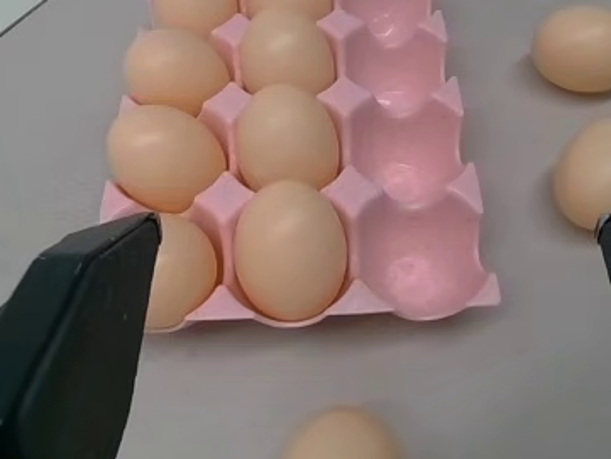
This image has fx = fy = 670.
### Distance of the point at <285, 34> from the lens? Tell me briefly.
The depth of the point at <285, 34> is 262 mm.

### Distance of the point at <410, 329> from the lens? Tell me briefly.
The depth of the point at <410, 329> is 234 mm.

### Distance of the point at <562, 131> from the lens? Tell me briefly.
The depth of the point at <562, 131> is 285 mm.

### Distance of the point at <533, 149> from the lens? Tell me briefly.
The depth of the point at <533, 149> is 281 mm.

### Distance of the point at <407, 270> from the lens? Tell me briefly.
The depth of the point at <407, 270> is 246 mm.

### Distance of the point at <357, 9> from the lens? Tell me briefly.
The depth of the point at <357, 9> is 313 mm.

